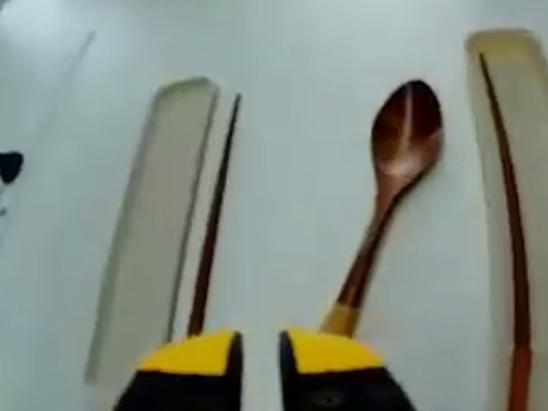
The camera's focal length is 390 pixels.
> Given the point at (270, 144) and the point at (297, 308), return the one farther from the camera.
The point at (270, 144).
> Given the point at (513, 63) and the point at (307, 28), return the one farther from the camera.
The point at (307, 28).
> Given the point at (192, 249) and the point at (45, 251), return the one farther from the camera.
The point at (45, 251).
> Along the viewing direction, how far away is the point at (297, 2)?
299 mm.
